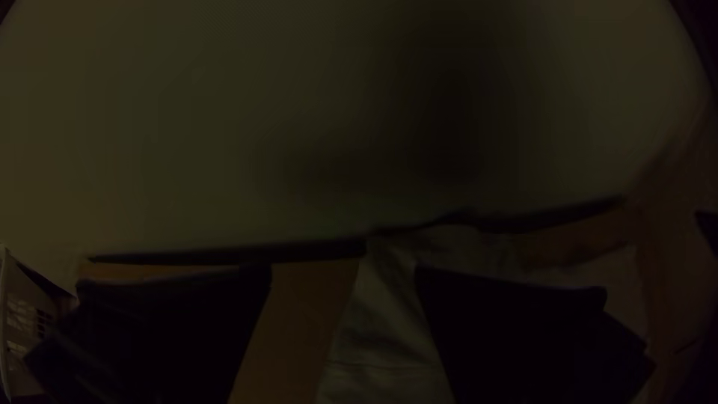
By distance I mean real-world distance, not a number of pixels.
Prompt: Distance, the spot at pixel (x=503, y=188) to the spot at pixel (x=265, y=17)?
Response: 26.9 cm

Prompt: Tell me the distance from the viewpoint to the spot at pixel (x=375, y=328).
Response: 21.3 cm

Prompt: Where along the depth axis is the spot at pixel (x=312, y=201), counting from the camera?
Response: 21.5 cm

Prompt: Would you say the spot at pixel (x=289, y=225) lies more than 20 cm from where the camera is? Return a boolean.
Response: true

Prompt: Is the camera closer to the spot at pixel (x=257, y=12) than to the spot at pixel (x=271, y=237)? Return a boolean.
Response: true

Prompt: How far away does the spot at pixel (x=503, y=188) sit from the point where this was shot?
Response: 24.3 cm

